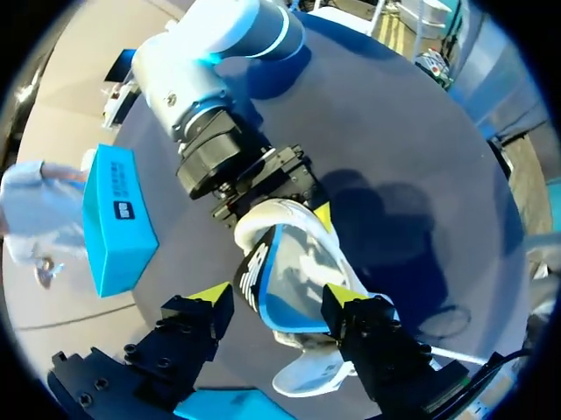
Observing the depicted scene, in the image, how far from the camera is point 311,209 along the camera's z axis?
192 mm

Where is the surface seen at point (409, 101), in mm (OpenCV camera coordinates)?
(198, -172, 189)

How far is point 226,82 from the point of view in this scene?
1.014 ft

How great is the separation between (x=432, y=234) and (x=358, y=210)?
0.380 feet

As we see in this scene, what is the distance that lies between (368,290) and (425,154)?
0.20 metres

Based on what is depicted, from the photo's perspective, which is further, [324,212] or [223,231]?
[223,231]

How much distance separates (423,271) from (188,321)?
0.882 feet

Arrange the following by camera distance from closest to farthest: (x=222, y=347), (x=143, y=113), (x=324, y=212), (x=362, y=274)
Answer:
(x=324, y=212), (x=362, y=274), (x=222, y=347), (x=143, y=113)

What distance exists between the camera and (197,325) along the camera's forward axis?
66 mm

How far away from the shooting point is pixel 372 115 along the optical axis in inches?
8.41

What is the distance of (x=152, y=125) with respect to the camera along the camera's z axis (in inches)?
16.05

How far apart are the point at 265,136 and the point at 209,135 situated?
0.13 metres

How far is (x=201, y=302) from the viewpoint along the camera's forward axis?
0.08 metres

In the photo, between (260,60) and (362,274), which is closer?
(362,274)

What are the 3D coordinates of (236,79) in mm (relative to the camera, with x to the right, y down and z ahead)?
(-88, -278, 300)

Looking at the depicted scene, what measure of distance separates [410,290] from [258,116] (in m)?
0.35

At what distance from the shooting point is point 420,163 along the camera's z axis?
0.626 ft

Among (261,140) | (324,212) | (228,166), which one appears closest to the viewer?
(228,166)

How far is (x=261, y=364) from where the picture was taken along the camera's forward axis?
0.27 metres

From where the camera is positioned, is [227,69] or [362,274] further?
[227,69]

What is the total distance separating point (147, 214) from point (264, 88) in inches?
15.67

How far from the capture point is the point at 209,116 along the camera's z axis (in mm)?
167

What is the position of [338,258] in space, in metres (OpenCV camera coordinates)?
(0.050, 0.037, 0.146)
